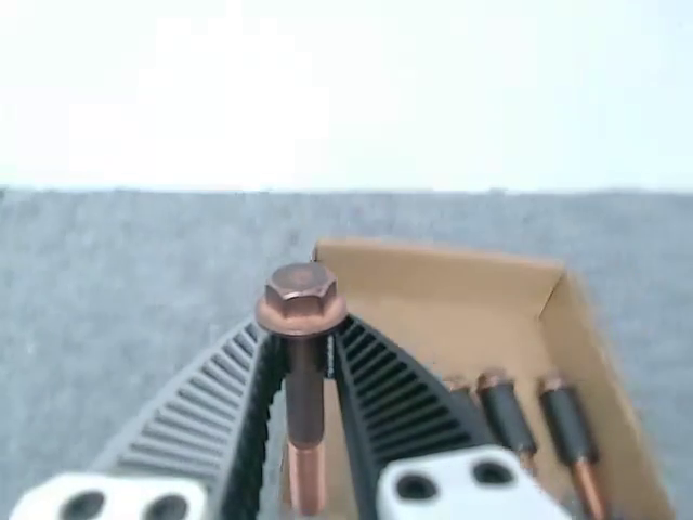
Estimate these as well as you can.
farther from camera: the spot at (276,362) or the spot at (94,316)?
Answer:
The spot at (94,316) is further.
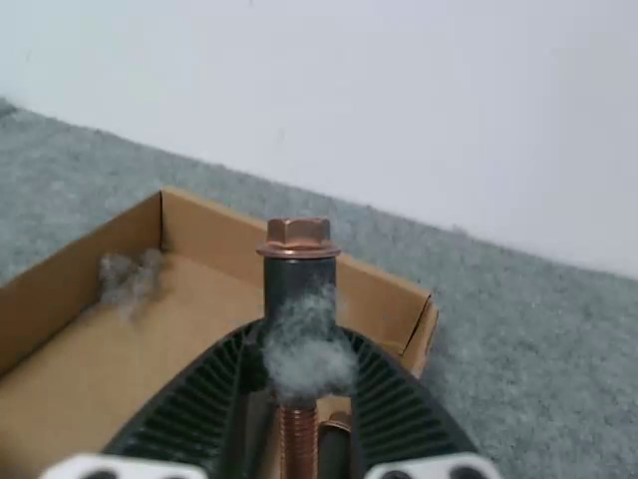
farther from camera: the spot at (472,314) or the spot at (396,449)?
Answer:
The spot at (472,314) is further.
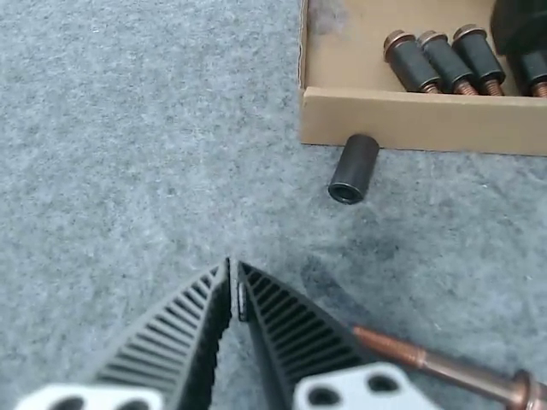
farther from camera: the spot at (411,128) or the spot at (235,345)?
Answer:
The spot at (411,128) is further.
